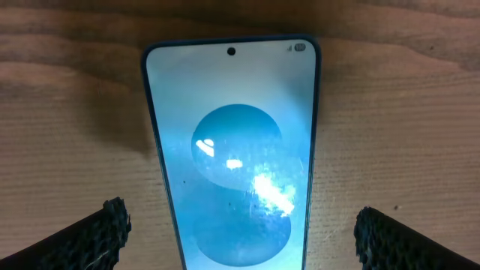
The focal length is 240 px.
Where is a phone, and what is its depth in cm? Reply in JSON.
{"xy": [232, 87], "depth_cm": 10.5}
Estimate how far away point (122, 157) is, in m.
0.124
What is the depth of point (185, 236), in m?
0.136
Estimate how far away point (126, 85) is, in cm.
11.1
